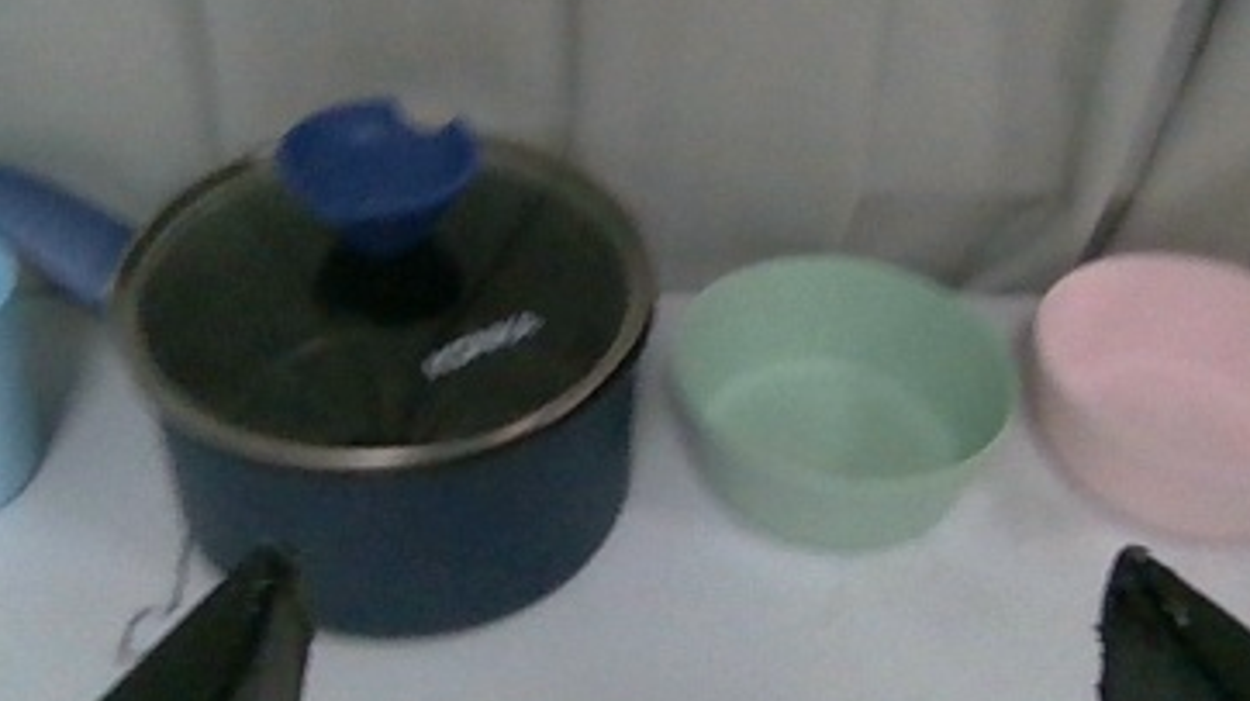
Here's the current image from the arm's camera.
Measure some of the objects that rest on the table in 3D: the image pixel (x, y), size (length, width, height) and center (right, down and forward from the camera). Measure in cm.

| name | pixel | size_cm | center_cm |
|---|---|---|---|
| green bowl | [830, 402] | [11.7, 11.2, 4.9] | [7.8, 2.5, 51.0] |

